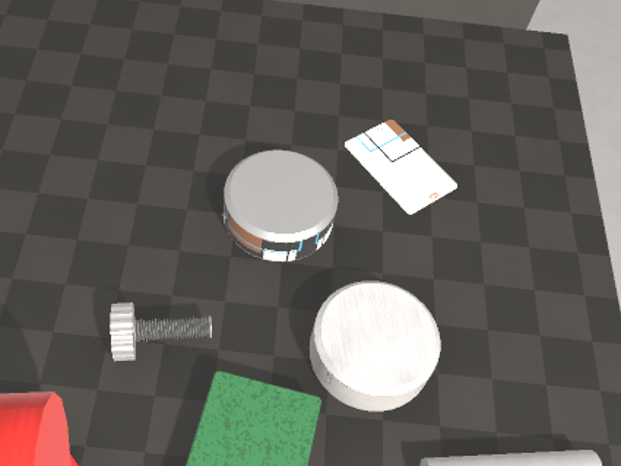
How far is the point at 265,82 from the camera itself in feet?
2.203

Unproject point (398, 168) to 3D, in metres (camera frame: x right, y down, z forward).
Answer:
(0.072, -0.053, 0.634)

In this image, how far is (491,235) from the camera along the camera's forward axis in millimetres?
608

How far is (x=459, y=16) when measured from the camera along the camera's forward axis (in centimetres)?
90.1

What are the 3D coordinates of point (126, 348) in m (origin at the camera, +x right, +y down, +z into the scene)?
(-0.119, 0.075, 0.488)

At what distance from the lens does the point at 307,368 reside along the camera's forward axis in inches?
20.70

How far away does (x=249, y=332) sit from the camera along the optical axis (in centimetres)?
53.6

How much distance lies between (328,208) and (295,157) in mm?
52

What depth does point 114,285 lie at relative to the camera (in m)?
0.543

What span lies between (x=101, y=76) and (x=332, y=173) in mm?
218

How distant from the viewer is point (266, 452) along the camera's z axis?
0.463 metres

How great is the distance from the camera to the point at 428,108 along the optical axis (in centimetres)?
67.7

